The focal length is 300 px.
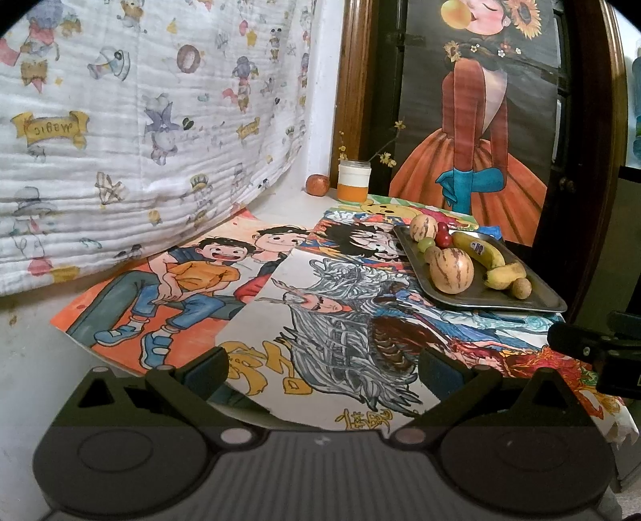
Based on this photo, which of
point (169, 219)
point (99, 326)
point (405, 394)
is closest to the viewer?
point (405, 394)

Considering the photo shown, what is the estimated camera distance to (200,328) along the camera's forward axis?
208 millimetres

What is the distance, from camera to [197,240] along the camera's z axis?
0.358 m

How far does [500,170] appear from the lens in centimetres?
84.0

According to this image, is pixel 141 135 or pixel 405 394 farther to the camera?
pixel 141 135

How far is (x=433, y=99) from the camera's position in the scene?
2.648 feet

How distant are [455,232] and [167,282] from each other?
42.9cm

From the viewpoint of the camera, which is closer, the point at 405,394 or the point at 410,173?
the point at 405,394

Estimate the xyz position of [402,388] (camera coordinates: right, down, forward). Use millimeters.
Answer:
(47, 66, 164)

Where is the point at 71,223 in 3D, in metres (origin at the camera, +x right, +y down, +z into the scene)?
(-0.197, -0.042, 0.168)

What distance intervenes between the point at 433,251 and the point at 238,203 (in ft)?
0.968

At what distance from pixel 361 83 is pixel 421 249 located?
0.540 meters

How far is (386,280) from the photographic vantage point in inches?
12.88

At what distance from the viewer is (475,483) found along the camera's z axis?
40 millimetres

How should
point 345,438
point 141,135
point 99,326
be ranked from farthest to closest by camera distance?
point 141,135 → point 99,326 → point 345,438

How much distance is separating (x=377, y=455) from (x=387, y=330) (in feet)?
0.581

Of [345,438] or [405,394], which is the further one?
[405,394]

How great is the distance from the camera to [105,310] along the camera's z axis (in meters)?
0.198

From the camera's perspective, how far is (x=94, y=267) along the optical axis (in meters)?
0.203

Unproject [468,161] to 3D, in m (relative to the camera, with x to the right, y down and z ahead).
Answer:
(0.495, -0.394, 0.862)

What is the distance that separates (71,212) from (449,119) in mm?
1020

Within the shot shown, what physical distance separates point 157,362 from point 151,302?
3.18 inches

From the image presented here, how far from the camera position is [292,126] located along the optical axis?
529 millimetres
